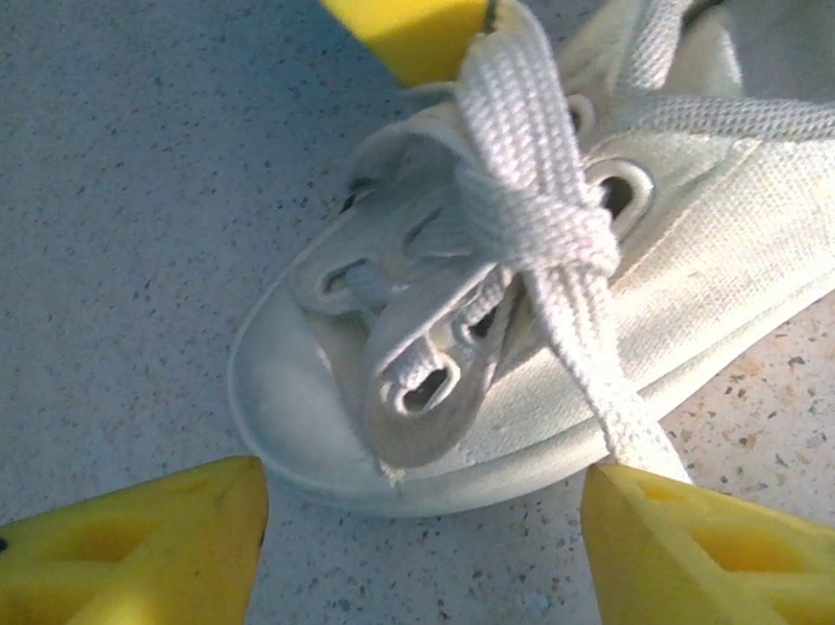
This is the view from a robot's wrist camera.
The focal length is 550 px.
Does a tool sliding straight from the white sneaker at 426,369 to the eyelet at 629,185 move toward the image's right edge? Format: JSON

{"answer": "yes"}

A tool is carried from the white sneaker at 426,369 straight over to the eyelet at 629,185. Does it head left or right in the picture? Format: JSON

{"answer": "right"}

In pixel coordinates where y counts downward from the top row, which of the eyelet at 629,185 or the white sneaker at 426,369 has the smaller y value? Format: JSON

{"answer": "the eyelet"}

